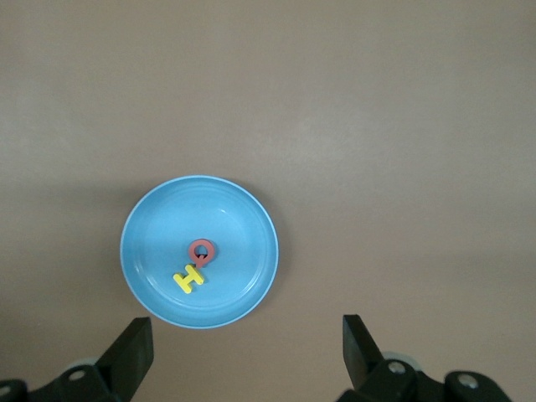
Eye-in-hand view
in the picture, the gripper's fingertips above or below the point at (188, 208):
below
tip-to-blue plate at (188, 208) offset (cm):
9.1 left, 2.2 up and 25.8 forward
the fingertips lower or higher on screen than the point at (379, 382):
higher
